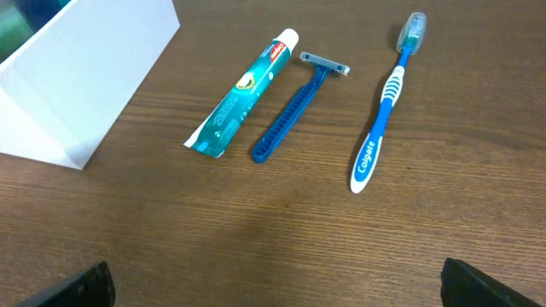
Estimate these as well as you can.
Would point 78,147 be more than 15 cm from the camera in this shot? yes
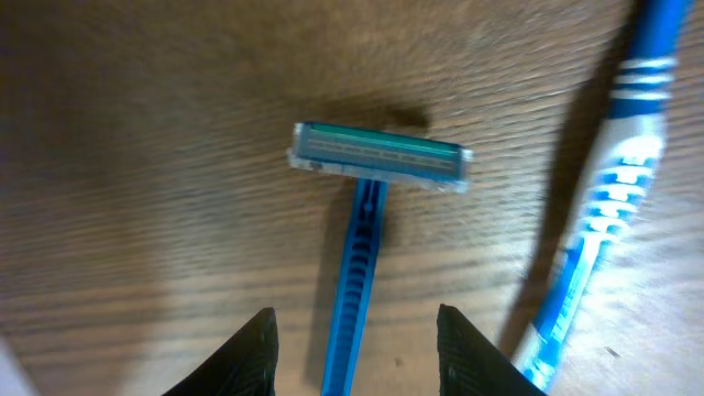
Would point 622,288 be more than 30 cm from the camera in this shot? no
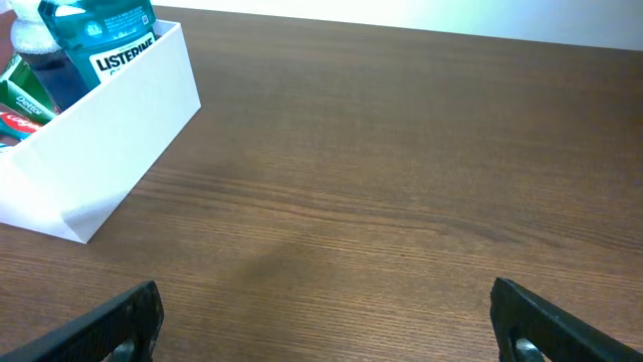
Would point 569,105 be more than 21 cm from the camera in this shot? yes
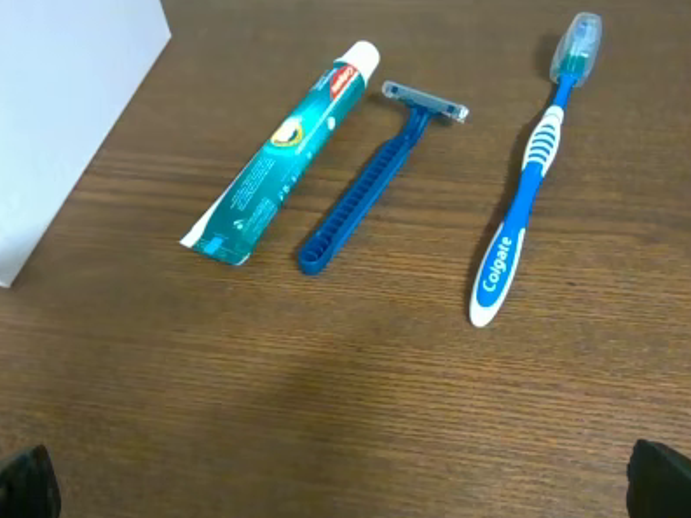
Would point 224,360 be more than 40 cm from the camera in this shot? no
